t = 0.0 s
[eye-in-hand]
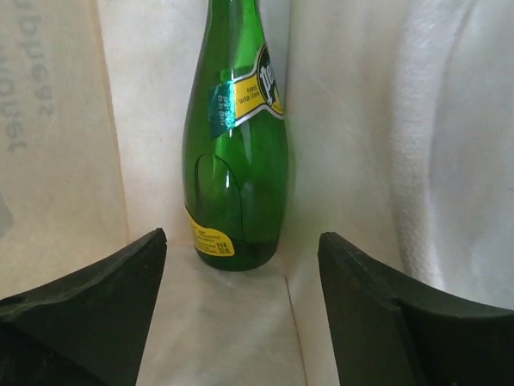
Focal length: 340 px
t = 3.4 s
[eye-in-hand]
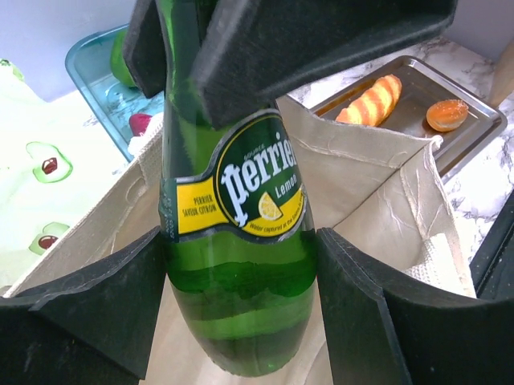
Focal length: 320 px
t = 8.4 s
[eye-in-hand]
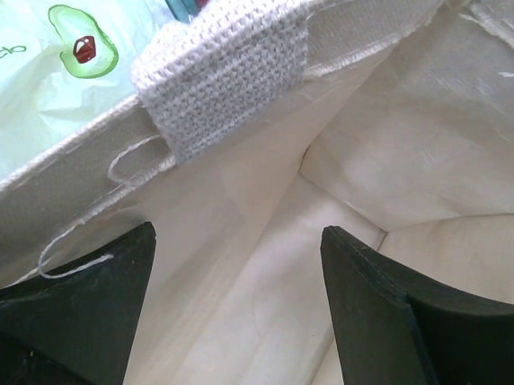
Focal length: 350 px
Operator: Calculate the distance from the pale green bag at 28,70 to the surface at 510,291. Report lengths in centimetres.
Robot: 33.6 centimeters
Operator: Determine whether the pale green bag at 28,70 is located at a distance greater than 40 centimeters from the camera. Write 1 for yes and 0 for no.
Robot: 0
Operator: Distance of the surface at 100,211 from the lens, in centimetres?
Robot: 10.3 centimeters
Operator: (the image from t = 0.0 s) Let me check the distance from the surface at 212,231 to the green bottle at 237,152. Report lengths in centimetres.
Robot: 5.6 centimeters
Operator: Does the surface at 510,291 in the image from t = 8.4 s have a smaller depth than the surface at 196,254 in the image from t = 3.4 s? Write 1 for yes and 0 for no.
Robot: 0
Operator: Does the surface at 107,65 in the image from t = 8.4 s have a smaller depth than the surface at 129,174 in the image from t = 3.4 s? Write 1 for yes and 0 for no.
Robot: 0
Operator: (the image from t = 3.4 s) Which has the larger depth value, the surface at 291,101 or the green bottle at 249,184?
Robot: the surface at 291,101
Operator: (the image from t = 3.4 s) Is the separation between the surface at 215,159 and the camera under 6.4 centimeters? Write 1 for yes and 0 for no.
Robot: 0
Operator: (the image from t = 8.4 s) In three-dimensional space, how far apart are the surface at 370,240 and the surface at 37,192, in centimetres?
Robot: 32.9 centimeters
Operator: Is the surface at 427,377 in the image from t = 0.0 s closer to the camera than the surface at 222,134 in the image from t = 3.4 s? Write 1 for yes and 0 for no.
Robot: 1
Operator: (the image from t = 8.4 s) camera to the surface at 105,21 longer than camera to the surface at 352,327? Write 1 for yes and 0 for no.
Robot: 1
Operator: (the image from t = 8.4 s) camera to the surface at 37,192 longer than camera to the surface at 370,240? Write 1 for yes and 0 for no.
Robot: 0
